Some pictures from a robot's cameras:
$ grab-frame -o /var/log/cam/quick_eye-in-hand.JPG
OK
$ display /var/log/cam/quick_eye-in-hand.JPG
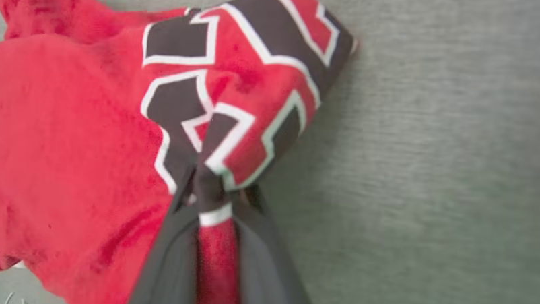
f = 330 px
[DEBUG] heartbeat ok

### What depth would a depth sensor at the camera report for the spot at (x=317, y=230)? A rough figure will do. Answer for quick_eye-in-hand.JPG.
13 cm

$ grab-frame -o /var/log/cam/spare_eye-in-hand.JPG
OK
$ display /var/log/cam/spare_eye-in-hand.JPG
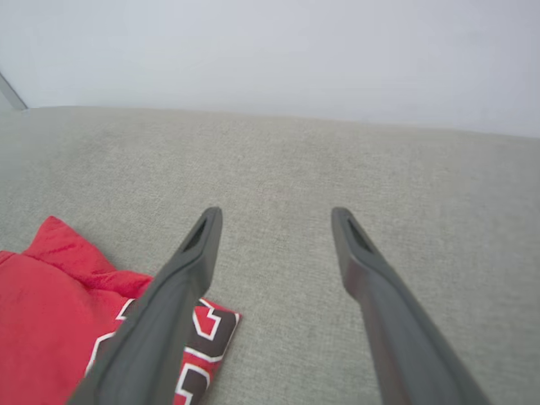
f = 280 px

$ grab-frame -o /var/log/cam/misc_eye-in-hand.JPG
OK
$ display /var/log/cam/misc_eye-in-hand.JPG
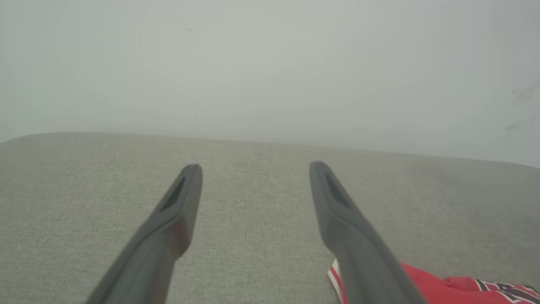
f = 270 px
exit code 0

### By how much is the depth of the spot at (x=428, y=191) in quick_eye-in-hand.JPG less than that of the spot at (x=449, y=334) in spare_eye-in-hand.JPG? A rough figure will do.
7 cm

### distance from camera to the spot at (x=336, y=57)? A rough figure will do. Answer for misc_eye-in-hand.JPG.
61 cm

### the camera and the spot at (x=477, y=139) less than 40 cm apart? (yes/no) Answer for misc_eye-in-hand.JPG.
no

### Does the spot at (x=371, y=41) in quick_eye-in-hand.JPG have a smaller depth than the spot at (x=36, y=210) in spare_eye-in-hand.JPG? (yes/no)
yes

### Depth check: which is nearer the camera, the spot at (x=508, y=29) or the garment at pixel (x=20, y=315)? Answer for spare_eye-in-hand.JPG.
the garment at pixel (x=20, y=315)

